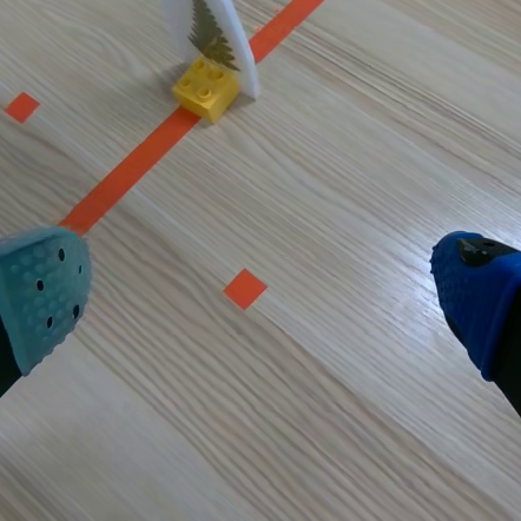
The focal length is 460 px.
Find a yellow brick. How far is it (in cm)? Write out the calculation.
Pixel: (206, 90)
Edge pixels: (185, 72), (228, 105)
Size in pixels = sqrt((228 - 185)^2 + (105 - 72)^2) = 54 px
Actual size ≈ 3.6 cm
Distance = focal length * actual size / size in pixels = 460 * 3.6 / 54 = 30.7 cm
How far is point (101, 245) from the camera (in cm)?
29.4
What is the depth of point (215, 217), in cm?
29.9
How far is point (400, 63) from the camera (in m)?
0.341
